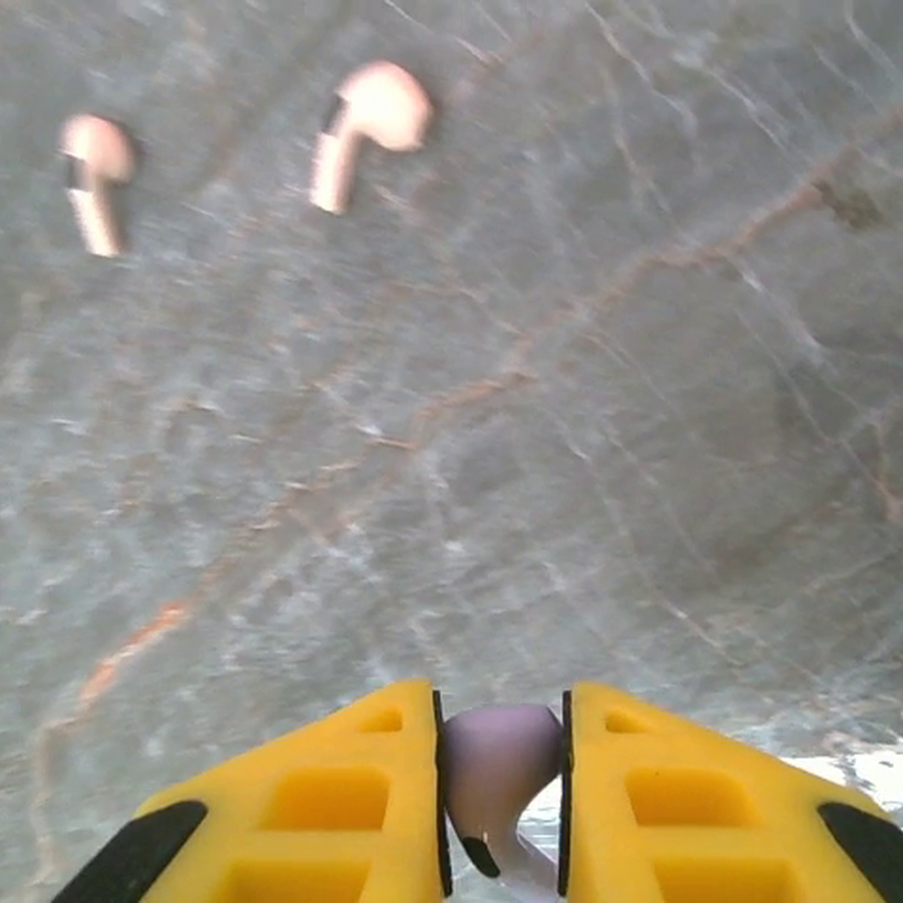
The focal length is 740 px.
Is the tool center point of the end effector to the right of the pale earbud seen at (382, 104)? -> yes
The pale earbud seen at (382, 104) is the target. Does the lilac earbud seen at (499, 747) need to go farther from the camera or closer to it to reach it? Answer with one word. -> farther
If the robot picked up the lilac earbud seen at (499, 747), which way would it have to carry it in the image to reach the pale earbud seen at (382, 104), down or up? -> up
